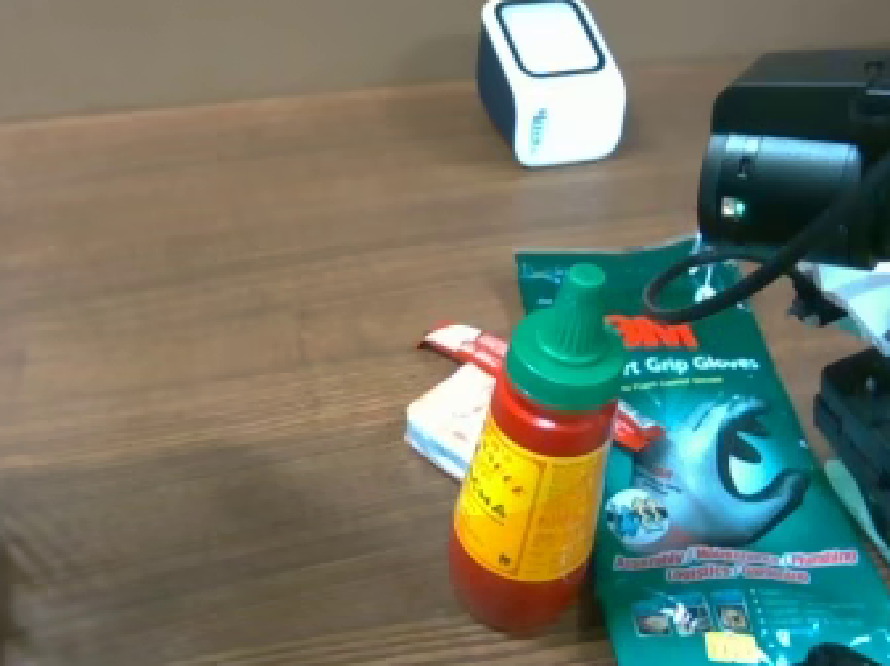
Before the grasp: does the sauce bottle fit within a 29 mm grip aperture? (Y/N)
N
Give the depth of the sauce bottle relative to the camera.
323 mm
